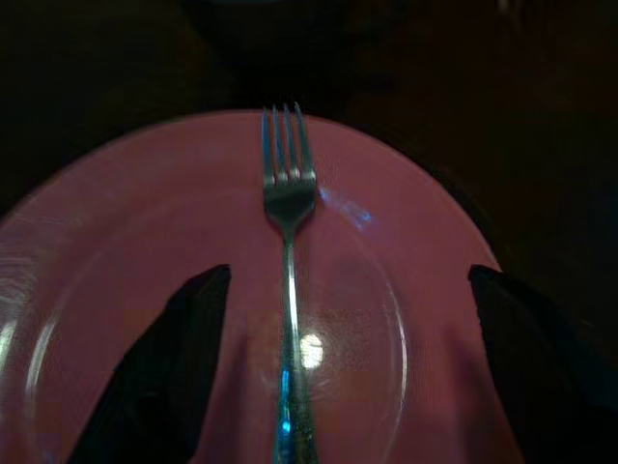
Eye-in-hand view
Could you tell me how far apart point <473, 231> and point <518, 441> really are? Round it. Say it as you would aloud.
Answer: eight centimetres
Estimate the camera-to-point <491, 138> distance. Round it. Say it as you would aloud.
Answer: twenty centimetres
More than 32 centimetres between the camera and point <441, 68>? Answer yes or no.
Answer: no
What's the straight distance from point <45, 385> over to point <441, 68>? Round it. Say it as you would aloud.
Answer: twenty-four centimetres
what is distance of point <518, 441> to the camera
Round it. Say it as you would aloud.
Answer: eight centimetres
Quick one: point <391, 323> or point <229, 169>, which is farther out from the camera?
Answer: point <229, 169>
